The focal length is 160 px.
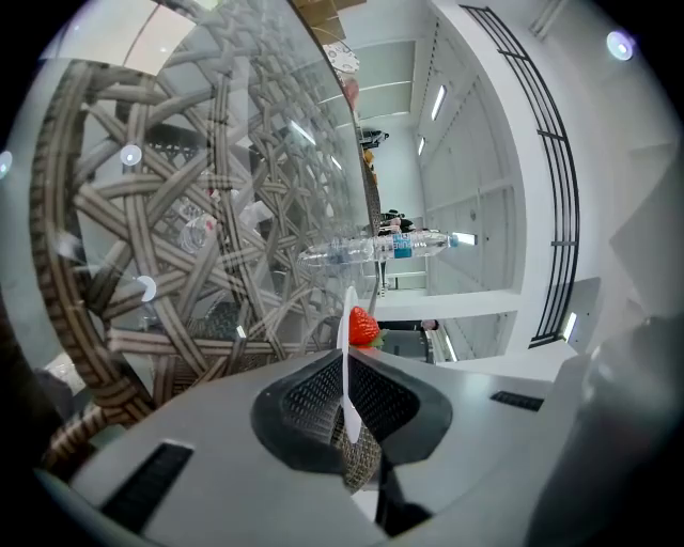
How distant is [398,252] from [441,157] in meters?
4.834

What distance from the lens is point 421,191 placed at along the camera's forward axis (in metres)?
5.090

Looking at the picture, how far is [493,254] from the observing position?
2.107 meters

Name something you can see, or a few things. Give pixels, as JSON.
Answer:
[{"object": "plate", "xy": [344, 390]}]

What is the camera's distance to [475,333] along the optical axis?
2758mm

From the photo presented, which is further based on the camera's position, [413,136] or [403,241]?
[413,136]

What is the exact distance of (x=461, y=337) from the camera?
3422 mm

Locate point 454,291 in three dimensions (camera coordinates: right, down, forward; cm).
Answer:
(293.4, 50.0, 372.3)

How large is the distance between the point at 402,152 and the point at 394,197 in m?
1.628

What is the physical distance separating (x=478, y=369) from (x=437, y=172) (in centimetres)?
479.6

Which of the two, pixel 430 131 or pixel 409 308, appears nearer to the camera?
pixel 409 308

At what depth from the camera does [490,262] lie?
7.295ft

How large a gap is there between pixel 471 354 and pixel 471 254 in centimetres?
220.3

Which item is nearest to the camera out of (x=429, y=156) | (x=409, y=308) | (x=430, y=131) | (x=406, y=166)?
(x=409, y=308)

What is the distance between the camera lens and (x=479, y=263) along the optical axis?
8.434ft

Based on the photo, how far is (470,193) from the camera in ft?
8.147

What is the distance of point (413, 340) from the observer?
4.304 feet

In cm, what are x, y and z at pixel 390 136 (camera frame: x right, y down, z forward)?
(164.5, -469.5, 446.2)
